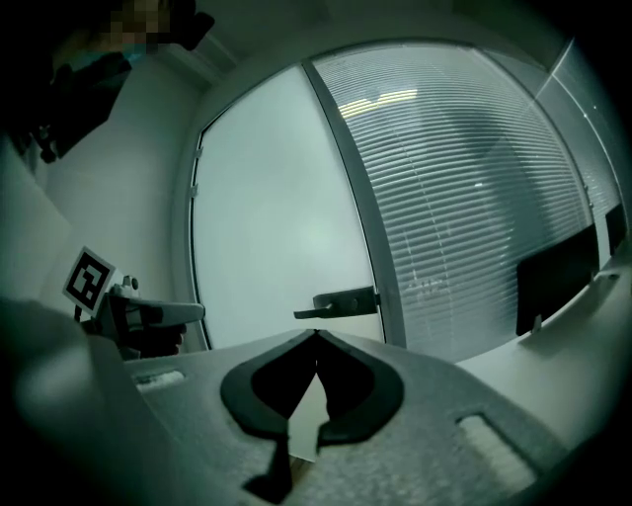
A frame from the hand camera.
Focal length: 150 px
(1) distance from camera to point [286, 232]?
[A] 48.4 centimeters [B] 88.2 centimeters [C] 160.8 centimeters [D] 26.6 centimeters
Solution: A
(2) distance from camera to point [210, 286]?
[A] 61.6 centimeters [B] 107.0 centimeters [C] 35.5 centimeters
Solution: A
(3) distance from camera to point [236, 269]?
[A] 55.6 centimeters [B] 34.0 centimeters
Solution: A
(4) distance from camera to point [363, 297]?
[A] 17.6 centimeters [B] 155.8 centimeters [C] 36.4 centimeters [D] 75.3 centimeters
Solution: C
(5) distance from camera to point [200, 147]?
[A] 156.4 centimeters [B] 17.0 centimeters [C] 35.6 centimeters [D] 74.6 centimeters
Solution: D
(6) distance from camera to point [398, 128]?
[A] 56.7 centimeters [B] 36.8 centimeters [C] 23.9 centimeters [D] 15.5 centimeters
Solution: B
